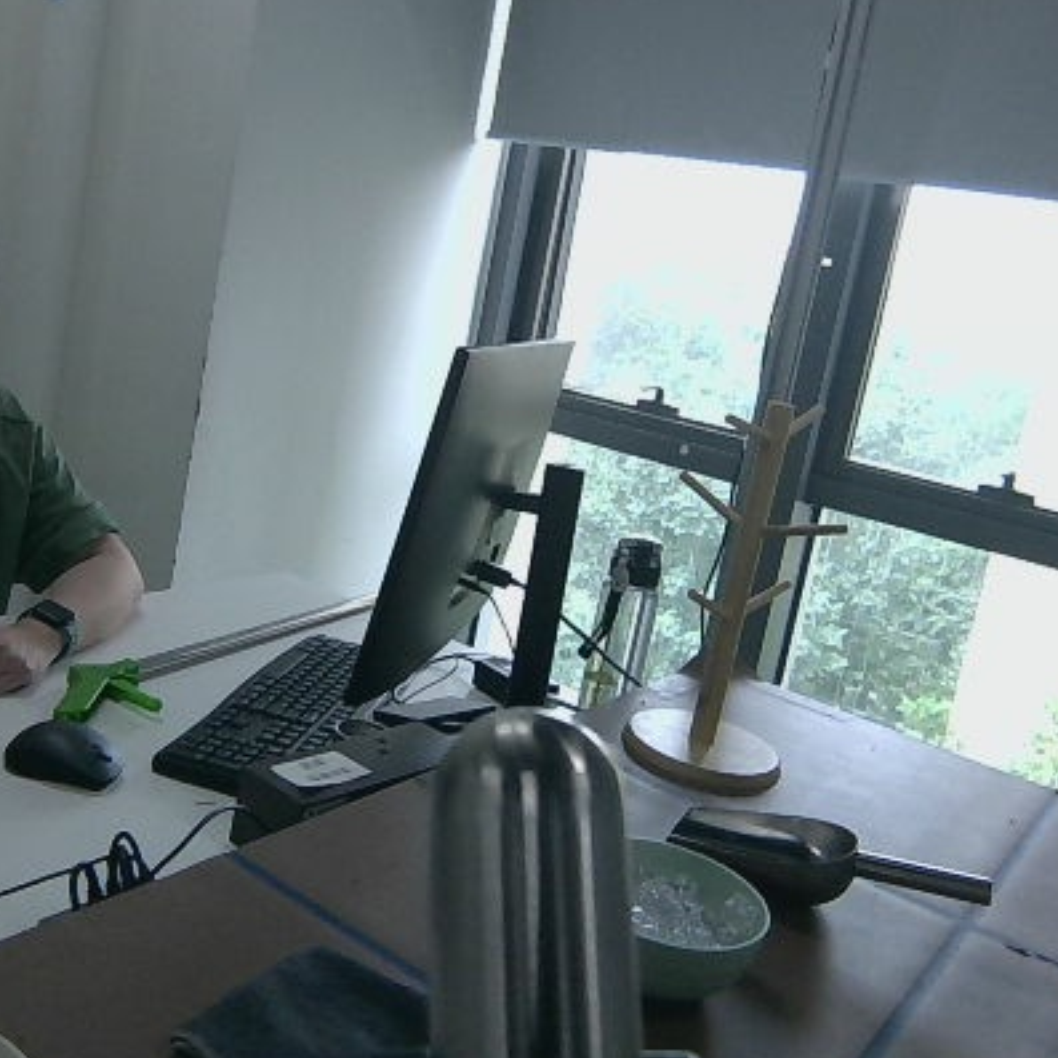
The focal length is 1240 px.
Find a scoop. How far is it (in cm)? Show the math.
Pixel: (800, 859)
Opposite edges: (669, 838), (990, 891)
Apparent span = sqrt((990 - 669)**2 + (891 - 838)**2) = 325 px
Real span ~ 22.6 cm
Distance from the camera = focal length * real span / apparent span = 1240 * 22.6 / 325 = 86.2 cm
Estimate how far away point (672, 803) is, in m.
1.061
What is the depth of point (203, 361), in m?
2.317
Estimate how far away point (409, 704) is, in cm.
134.5
